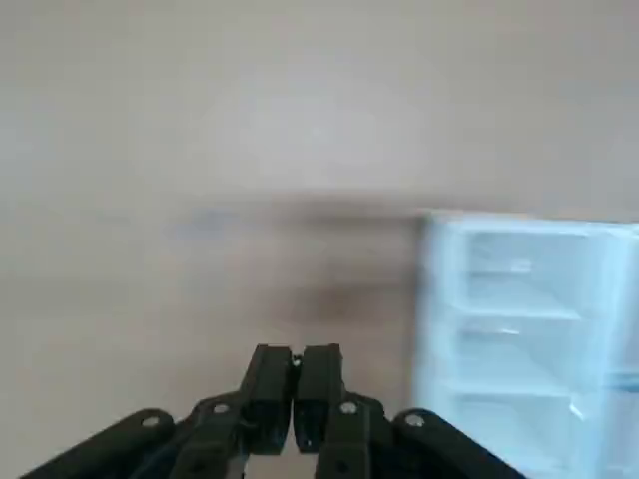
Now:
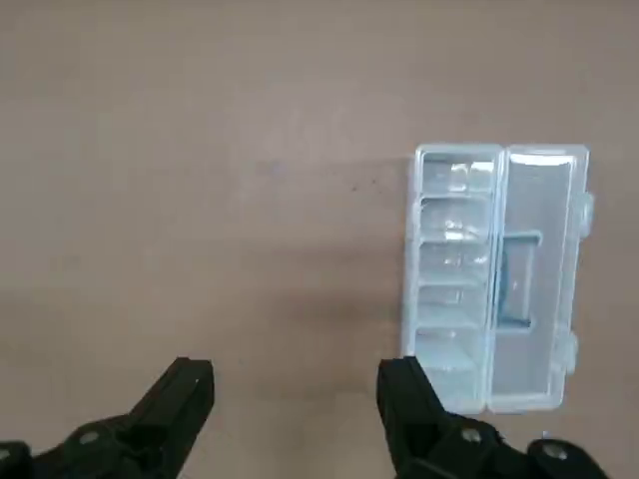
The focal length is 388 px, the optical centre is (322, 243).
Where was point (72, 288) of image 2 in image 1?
out of view
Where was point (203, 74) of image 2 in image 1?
[77, 61]
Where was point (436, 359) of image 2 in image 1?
out of view
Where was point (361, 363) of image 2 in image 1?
out of view
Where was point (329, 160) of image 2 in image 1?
[300, 216]
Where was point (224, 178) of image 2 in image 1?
[121, 241]
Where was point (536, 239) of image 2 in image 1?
out of view
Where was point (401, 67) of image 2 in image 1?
[430, 56]
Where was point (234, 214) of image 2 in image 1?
[140, 300]
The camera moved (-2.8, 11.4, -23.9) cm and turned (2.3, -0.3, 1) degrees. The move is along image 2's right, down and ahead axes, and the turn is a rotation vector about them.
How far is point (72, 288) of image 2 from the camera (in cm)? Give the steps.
In image 1: out of view, so can't triangulate
Estimated depth ≈ 61.2 cm
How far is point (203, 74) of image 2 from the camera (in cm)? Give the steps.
In image 1: (77, 61)
Lens distortion: small
Without the rotation = (77, 61) rotated by (-2.3, 0.3, -1) degrees = (81, 84)
Disparity in x = 81 − 203 = -122 px
Pixels from centre = 81 − 322 = -241 px
Depth = (focal length × move right − pixels from centre × move ahead) / disparity = (388 × (-2.8) − (-241) × (-23.9)) / (-122) = (-1086.4 − 5759.9) / (-122) = -6846.3 / (-122) = 56.1 cm
